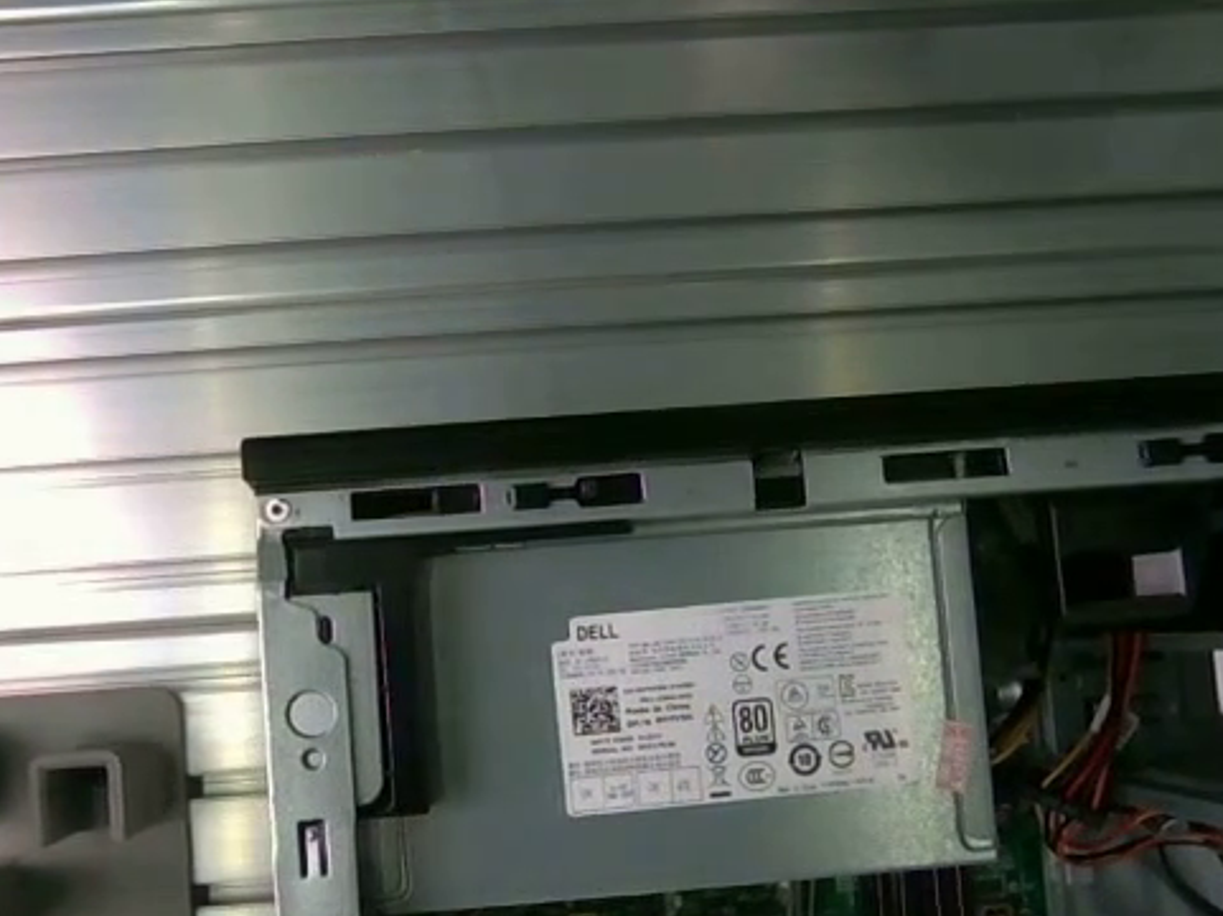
Q: Someone told to hand over the left one of the small pink sticker located at (957, 744) and the white sticker located at (743, 700), as seen in this photo, gives the small pink sticker located at (957, 744). Was that wrong?
A: yes
Q: To find the white sticker located at (743, 700) in the image after spotting the small pink sticker located at (957, 744), should I look right or left?
A: left
